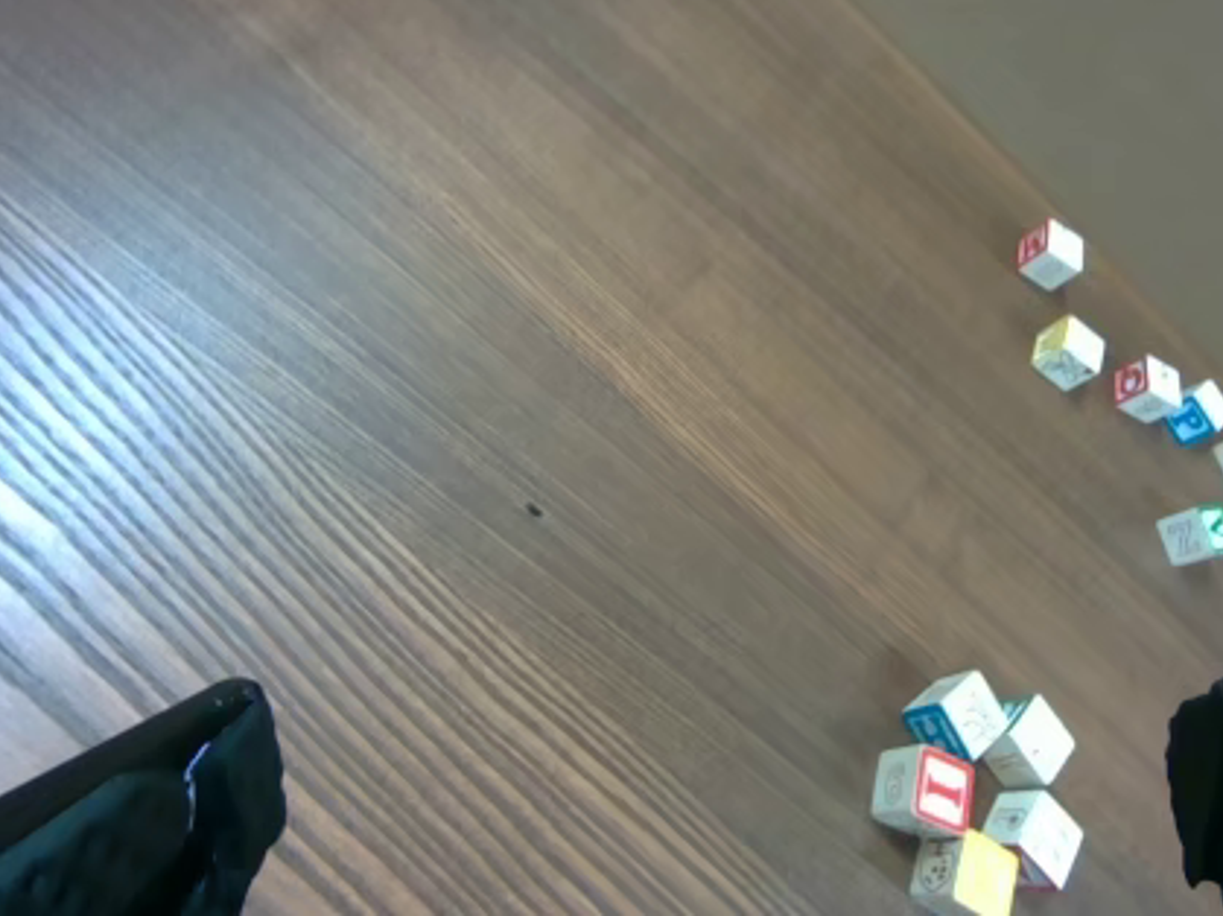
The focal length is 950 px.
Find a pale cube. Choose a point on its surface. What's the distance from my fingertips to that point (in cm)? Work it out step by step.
Where the fingertips would meet: at (735, 729), depth ≈ 9.5 cm
Pale cube: at (953, 716), depth ≈ 41.7 cm
Forward = object depth − fingertip depth = 41.7 − 9.5 = 32.2 cm
Right of the fingertips ≈ 9.3 cm
Down from the fingertips ≈ 10.9 cm
Distance = √(forward² + right² + down²) = √(32.2² + 9.3² + 10.9²) = 35.2 cm
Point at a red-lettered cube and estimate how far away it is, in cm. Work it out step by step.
Pixel: (926, 780)
Edge pixels: (878, 783), (970, 798)
Size in pixels = √((970 − 878)² + (798 − 783)²) = 93 px
Physical size ≈ 3.9 cm
Depth = focal length × physical size ÷ size in pixels = 950 × 3.9 ÷ 93 = 39.8 cm
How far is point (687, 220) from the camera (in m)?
0.501
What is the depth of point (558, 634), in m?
0.375
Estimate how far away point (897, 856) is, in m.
0.410
